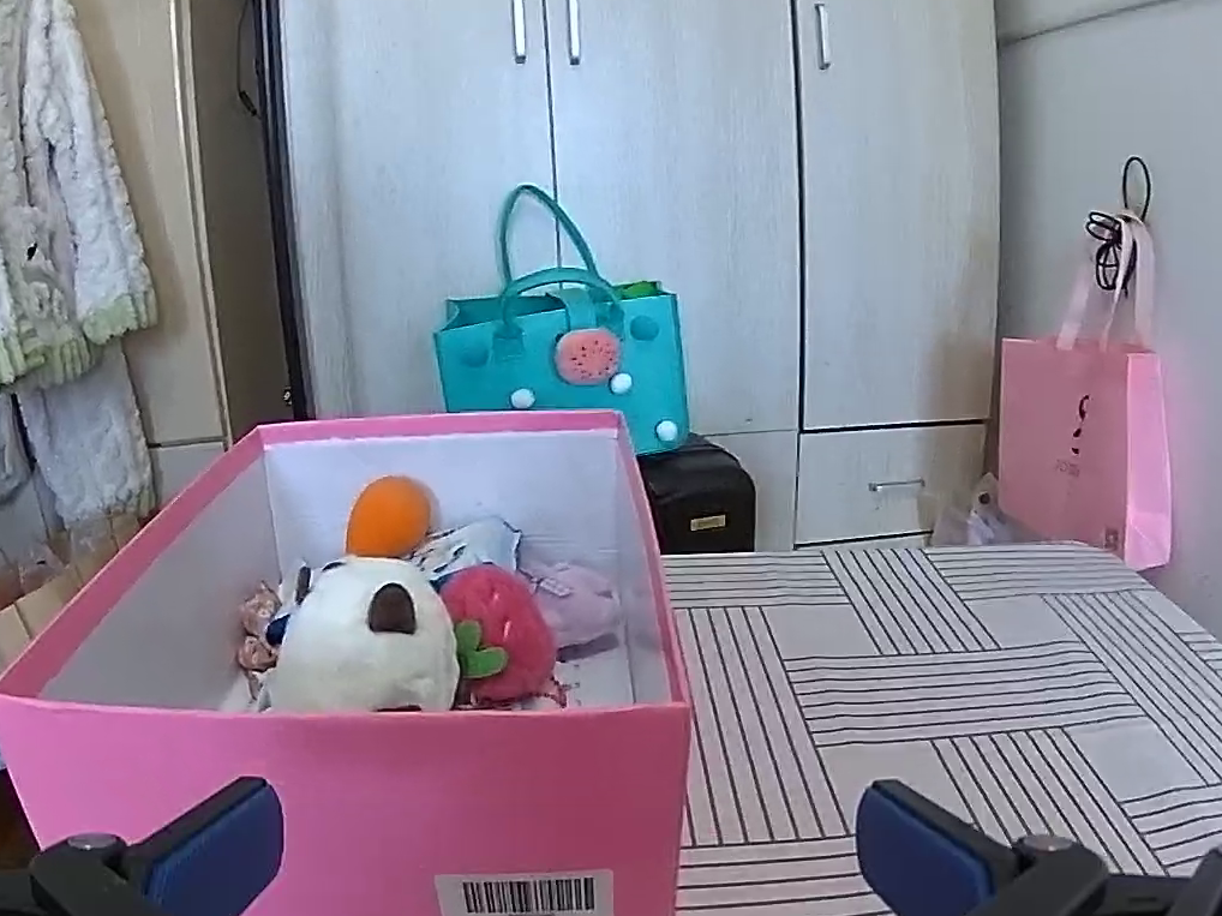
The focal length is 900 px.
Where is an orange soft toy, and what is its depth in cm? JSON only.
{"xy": [391, 512], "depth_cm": 46.8}
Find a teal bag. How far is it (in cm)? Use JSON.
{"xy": [565, 339], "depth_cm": 102.6}
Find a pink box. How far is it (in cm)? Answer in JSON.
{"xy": [106, 718], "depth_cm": 21.8}
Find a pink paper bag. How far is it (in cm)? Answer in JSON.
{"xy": [1085, 425], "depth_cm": 97.2}
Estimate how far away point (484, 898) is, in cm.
24.4
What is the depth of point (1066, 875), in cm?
8.0
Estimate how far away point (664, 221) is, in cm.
117.0
